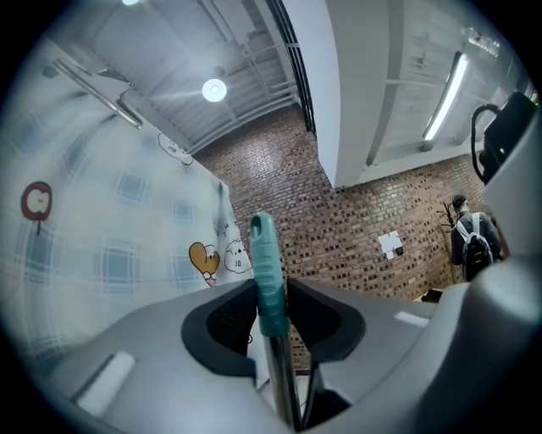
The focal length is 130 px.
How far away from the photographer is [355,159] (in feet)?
3.95

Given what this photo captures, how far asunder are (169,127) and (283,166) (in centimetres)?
375.8

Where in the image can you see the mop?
(268,275)

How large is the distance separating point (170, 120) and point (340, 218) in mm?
5016

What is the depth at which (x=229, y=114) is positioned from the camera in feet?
10.11

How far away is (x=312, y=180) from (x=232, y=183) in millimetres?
1518

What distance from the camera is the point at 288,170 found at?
2.12 metres

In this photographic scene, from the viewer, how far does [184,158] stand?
7.08 inches

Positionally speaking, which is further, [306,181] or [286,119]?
[286,119]

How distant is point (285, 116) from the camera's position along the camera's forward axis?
2739 mm

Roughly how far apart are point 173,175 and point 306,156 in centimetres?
233.0

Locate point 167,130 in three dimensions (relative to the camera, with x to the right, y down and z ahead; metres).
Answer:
(-3.058, -2.498, 2.728)

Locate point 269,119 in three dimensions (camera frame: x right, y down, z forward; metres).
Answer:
(-0.039, -2.508, 2.890)

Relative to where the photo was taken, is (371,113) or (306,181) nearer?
(371,113)

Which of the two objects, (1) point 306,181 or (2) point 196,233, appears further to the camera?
(1) point 306,181

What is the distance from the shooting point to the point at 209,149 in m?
3.33

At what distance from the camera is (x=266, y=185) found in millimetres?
2165

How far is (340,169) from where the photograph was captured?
1.37m
